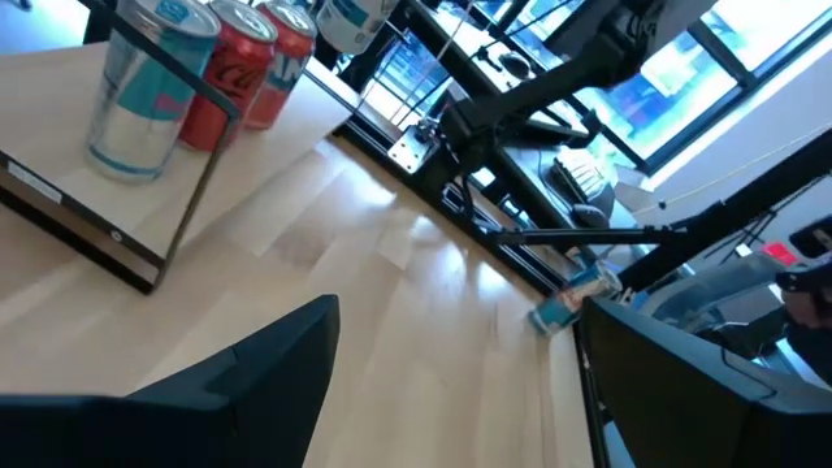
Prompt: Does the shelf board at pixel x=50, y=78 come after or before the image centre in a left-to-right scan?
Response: before

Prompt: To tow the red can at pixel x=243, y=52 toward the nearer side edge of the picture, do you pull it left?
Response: yes

